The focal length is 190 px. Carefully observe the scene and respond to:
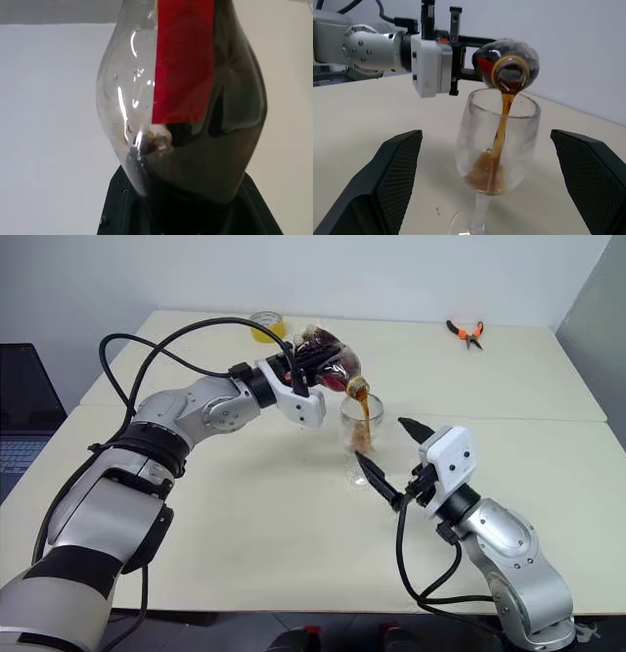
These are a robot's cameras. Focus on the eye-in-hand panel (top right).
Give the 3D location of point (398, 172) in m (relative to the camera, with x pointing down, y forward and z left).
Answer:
(0.020, 0.070, 0.025)

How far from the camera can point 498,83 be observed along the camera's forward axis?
158 millimetres

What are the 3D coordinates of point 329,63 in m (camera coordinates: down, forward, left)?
(-0.063, 0.223, 0.160)

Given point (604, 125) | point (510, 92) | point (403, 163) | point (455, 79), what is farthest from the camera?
point (604, 125)

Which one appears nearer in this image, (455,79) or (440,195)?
(455,79)

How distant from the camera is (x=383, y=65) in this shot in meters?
0.221

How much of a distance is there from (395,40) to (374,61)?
0.035 meters

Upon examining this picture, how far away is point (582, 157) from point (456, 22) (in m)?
0.158

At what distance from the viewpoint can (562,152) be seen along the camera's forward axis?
93 millimetres

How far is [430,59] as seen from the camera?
0.564 feet

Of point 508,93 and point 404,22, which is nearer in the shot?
point 508,93

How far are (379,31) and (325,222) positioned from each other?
0.700ft

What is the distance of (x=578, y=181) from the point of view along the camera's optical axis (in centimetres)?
7.8

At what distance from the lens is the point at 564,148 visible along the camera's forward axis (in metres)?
0.091

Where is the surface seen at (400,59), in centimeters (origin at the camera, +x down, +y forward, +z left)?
(-6.5, 21.7, 7.4)

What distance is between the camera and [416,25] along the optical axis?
0.705 ft

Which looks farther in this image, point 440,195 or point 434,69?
point 440,195

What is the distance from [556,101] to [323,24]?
25.48 inches

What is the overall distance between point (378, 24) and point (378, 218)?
22.4 cm

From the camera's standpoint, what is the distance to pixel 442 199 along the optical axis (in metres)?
0.272

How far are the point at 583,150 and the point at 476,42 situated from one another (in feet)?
0.530

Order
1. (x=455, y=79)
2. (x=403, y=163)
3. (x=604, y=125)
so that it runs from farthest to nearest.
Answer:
(x=604, y=125)
(x=455, y=79)
(x=403, y=163)

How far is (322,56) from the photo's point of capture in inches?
8.54
